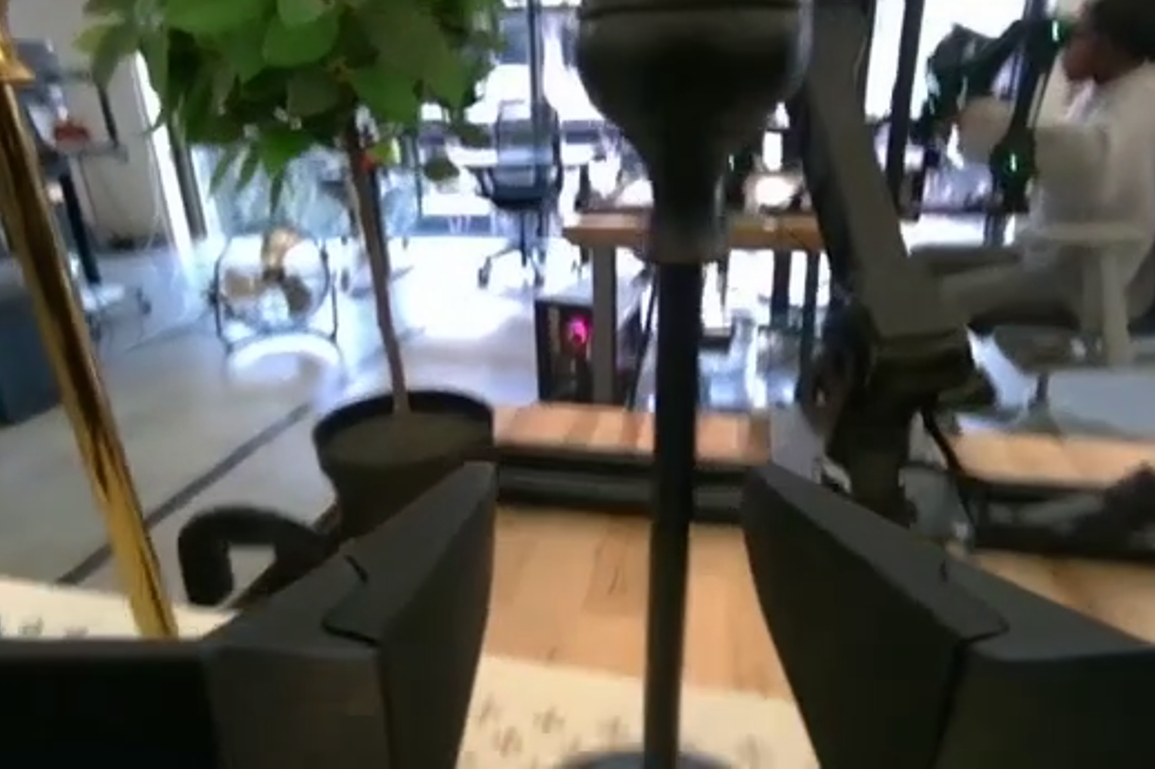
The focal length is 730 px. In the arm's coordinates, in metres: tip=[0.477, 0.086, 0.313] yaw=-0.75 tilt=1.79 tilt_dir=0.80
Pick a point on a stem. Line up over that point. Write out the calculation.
Stem: at (353, 130)
Going straight down, the gripper lands at: (637, 702)
Gap right in the image ≈ -0.107 m
Gap up in the image ≈ 0.279 m
Image right, in the arm's axes = (cos(yaw), sin(yaw)) = (cos(-0.75), sin(-0.75)) = (0.732, -0.682)
Image up, in the arm's axes = (-sin(yaw), cos(yaw)) = (0.682, 0.732)
Move = gap right · image right + gap up · image up = -0.107 · (0.732, -0.682) + 0.279 · (0.682, 0.732) = (0.112, 0.277) m
Target = tip + move = (0.477, 0.086) + (0.112, 0.277) = (0.589, 0.363) m
Distance to move = √(0.112² + 0.277²) = 0.299 m
Lined up before the move (within 0.02 m)? 0.299 ≥ 0.02, so no
